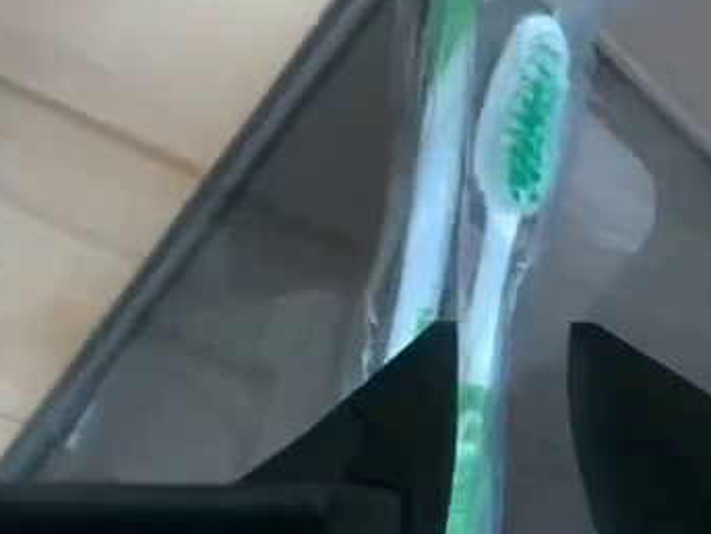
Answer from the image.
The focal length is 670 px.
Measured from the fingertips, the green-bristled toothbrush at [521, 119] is 1.6 in away.
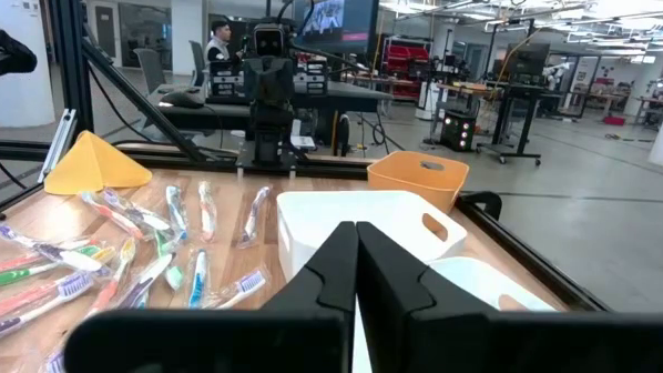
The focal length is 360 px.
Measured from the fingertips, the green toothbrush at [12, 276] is 16.5 in away.
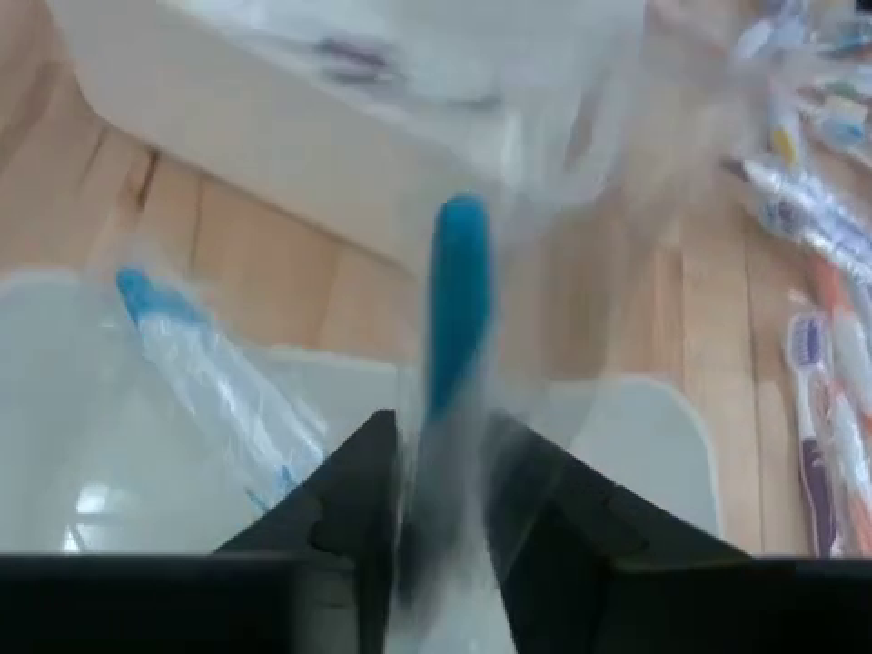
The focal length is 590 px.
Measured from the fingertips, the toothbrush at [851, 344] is 13.0 in away.
